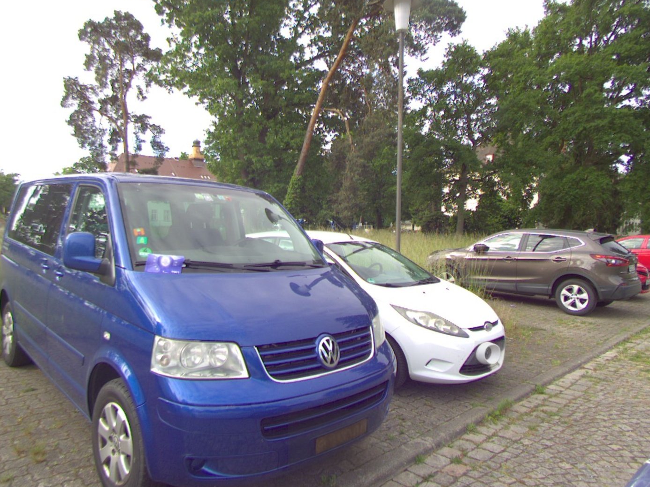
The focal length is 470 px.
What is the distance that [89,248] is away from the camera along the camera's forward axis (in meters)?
2.72

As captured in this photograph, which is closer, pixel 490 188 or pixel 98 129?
pixel 98 129

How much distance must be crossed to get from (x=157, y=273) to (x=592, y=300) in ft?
29.1

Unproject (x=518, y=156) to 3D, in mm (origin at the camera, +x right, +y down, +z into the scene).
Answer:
(16013, -7022, 40237)

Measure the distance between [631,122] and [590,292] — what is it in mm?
39723

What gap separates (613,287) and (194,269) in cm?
871

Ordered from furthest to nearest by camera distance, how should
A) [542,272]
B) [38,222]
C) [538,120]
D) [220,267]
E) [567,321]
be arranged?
[538,120] → [542,272] → [567,321] → [38,222] → [220,267]

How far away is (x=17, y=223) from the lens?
185 inches

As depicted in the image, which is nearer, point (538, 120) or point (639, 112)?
point (639, 112)

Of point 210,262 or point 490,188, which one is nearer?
point 210,262

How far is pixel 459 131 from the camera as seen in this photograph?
37.1 m

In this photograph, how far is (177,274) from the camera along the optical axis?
2615 mm

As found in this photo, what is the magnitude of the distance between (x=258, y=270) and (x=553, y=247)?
27.2 ft

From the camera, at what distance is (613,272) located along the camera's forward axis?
901 centimetres

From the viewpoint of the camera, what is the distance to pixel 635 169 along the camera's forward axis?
42.8m

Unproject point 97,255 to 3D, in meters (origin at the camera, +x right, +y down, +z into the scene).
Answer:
(-1.42, 0.07, 2.79)

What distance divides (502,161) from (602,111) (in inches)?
373

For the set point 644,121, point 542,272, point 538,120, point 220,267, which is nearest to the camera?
point 220,267

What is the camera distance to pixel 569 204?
4636cm

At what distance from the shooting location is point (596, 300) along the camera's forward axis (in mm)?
9147

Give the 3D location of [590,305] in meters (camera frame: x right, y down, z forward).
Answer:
(4.90, 1.10, 9.16)

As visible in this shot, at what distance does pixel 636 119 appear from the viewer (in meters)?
42.4

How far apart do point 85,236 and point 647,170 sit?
162 ft
